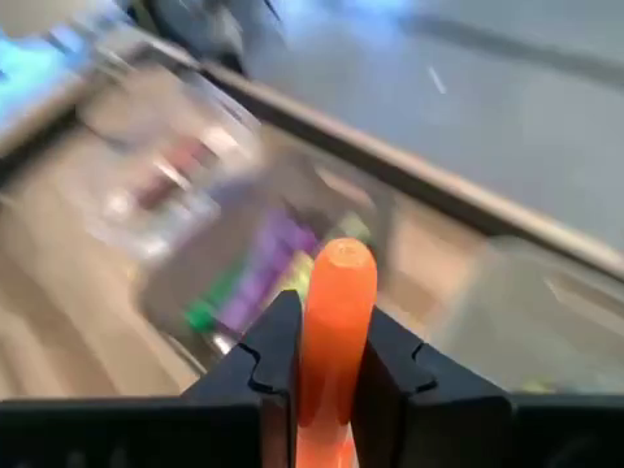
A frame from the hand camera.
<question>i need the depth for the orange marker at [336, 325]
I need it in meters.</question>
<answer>Roughly 0.075 meters from the viewpoint.</answer>
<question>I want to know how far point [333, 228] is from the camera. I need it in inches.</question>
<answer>About 16.0 inches from the camera.</answer>
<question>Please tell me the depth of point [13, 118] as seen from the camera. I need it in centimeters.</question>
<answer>62.5 centimeters, roughly.</answer>
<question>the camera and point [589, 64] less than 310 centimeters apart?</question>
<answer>Yes.</answer>
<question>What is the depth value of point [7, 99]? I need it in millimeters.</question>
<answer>667 millimeters.</answer>
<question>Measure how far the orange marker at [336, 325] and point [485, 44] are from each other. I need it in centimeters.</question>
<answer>Roughly 212.7 centimeters in a straight line.</answer>
